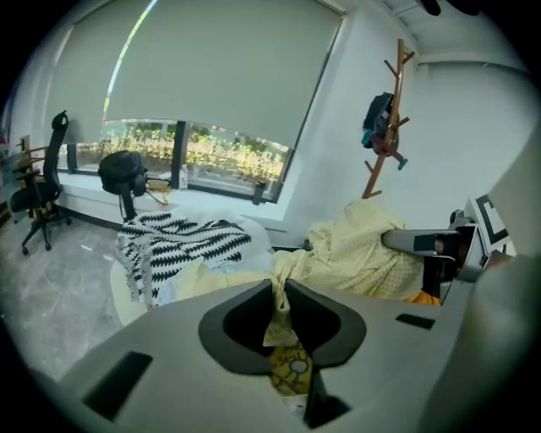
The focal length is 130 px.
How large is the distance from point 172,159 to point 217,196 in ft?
1.523

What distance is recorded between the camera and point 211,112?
2.182ft

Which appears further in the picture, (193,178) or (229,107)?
(193,178)

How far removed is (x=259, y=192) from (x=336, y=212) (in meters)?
0.698

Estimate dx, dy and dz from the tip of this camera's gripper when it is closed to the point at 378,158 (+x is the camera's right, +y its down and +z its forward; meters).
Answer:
(0.441, -0.305, 0.326)

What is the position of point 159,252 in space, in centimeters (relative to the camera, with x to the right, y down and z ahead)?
(-51.4, 16.0, 44.4)

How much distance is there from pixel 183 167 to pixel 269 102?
2.558 ft

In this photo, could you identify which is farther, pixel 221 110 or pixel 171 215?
pixel 221 110

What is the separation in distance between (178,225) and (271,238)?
2.317ft

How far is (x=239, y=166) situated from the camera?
3.443ft

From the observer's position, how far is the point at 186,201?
2.632 feet

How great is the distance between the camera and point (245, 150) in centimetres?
98.3

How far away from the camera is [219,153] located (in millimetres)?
952

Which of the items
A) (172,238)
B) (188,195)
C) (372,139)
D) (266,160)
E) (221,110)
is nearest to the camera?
(372,139)

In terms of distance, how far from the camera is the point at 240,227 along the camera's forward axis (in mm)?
694

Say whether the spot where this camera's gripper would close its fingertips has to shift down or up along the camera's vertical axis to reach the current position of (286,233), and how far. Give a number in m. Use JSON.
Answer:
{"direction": "down", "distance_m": 0.095}

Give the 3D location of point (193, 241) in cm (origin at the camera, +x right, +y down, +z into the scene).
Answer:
(-40.3, 12.4, 57.0)

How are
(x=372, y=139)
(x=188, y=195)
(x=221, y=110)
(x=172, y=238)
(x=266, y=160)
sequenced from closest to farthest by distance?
(x=372, y=139)
(x=172, y=238)
(x=221, y=110)
(x=188, y=195)
(x=266, y=160)

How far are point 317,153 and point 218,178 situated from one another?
2.770ft

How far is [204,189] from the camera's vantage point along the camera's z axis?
3.251 ft

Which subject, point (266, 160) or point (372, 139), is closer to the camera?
point (372, 139)

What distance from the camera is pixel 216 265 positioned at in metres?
0.465

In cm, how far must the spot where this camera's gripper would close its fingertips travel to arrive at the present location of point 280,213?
94.8

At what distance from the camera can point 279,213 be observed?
107.3 cm

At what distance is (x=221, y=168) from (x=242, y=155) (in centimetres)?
21.3

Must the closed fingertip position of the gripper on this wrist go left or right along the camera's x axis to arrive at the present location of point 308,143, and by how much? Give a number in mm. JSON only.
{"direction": "right", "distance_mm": 227}

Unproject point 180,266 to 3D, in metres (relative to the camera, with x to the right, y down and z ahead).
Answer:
(-0.406, 0.217, 0.457)
